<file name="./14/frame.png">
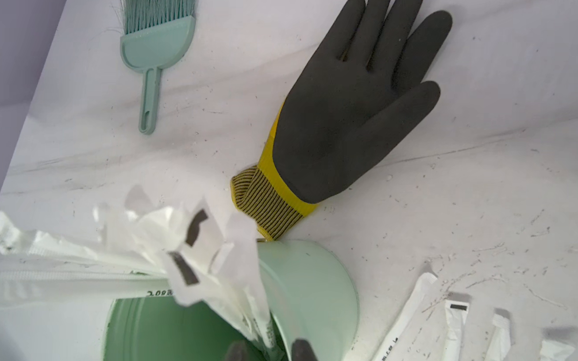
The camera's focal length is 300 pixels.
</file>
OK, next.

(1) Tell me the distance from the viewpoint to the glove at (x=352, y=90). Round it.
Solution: About 26 cm
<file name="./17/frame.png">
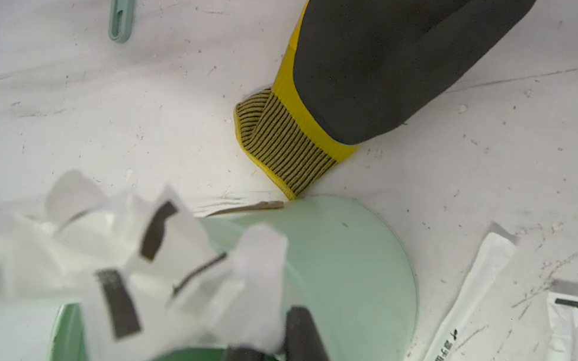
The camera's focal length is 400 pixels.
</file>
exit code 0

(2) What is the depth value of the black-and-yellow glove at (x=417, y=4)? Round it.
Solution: About 22 cm
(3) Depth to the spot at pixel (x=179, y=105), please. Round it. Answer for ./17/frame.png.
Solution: About 31 cm
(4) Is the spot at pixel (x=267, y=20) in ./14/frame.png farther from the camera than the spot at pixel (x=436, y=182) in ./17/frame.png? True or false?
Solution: True
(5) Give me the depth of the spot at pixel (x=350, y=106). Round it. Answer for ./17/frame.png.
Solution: About 24 cm
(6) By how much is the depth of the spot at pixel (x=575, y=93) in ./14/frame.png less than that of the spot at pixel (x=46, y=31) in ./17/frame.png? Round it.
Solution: 16 cm
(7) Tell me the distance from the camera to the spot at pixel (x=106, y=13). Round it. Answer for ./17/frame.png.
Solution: About 35 cm
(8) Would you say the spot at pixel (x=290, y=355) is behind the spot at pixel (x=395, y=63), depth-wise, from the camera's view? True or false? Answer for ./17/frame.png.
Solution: False
